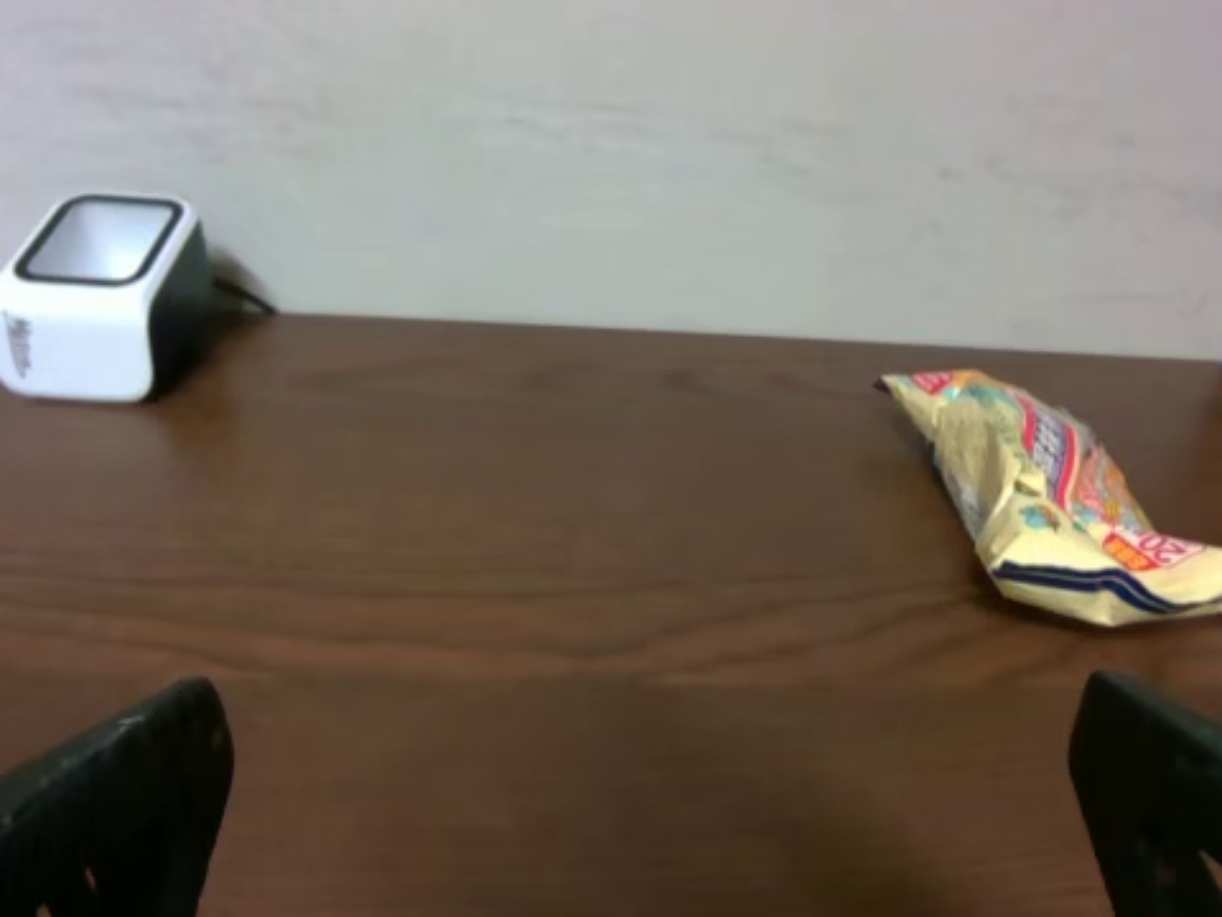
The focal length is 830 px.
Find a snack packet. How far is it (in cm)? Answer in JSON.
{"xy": [1073, 551], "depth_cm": 32.6}
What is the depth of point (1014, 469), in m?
0.358
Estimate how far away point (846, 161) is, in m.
0.543
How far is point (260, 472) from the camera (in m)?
0.412
